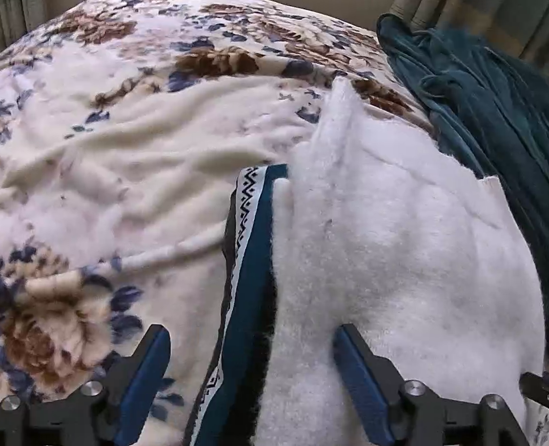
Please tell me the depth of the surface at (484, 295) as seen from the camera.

134 millimetres.

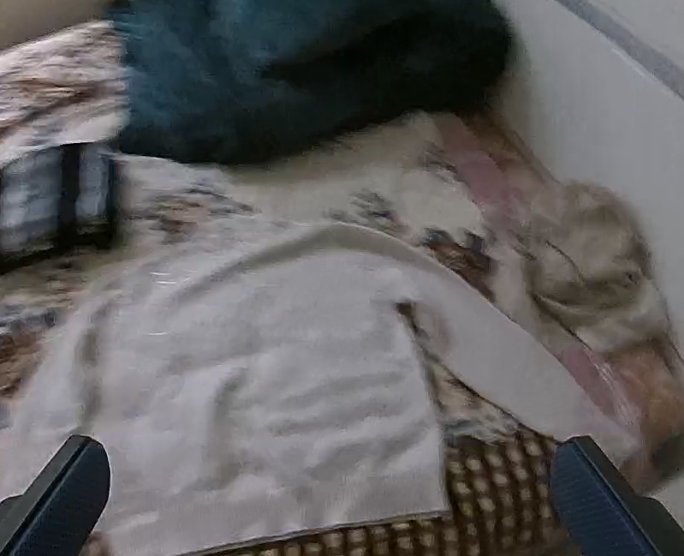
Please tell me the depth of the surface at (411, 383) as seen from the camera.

718 millimetres.

